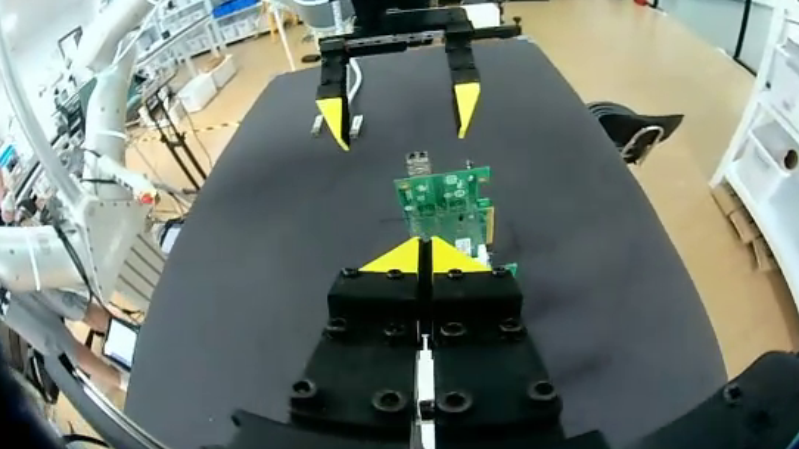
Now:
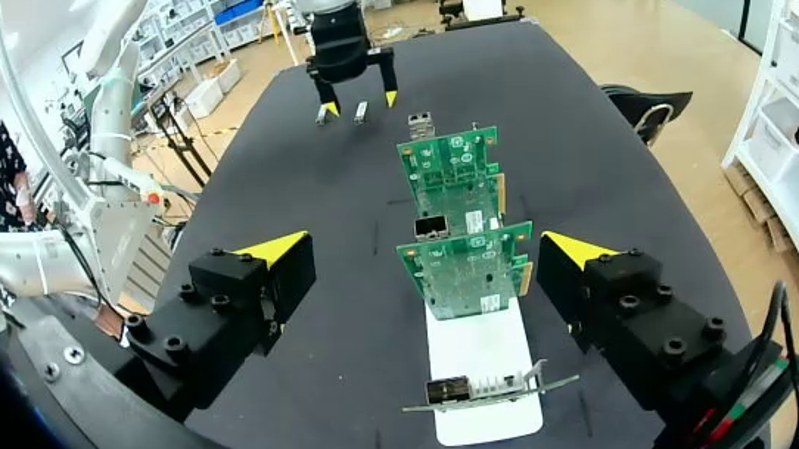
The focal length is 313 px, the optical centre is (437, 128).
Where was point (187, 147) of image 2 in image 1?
[179, 143]
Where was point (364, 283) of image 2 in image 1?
hidden
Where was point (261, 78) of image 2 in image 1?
[255, 77]
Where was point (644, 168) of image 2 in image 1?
[630, 197]
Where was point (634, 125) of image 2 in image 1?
[623, 147]
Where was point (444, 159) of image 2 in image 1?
[438, 194]
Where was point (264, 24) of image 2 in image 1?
[261, 20]
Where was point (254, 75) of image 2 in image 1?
[248, 72]
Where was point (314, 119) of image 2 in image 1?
[309, 130]
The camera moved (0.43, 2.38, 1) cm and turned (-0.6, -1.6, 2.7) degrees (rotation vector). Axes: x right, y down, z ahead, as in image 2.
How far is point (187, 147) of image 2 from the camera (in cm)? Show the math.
Same point in image 1: (179, 143)
Lens distortion: too large to triangulate
Estimated depth ~ 122.5 cm
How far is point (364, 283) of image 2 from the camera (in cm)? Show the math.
Same point in image 1: hidden, so can't triangulate
Estimated depth ~ 27.2 cm
